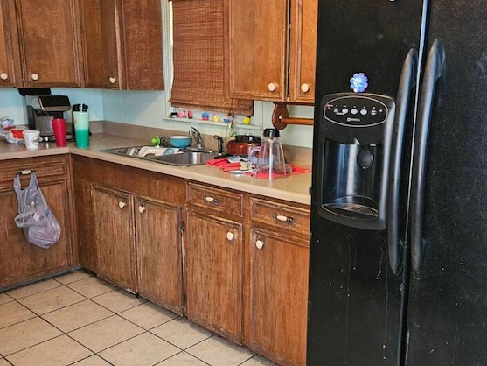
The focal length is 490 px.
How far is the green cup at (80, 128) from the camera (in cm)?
335.9
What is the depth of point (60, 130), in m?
3.404
